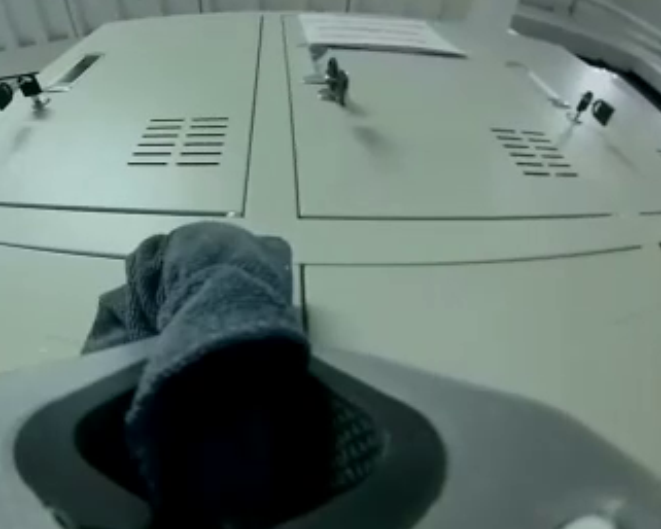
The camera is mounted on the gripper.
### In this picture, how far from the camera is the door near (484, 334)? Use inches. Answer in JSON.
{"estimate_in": 6.1}

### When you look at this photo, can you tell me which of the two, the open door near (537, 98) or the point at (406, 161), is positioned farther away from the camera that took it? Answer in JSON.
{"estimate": null}

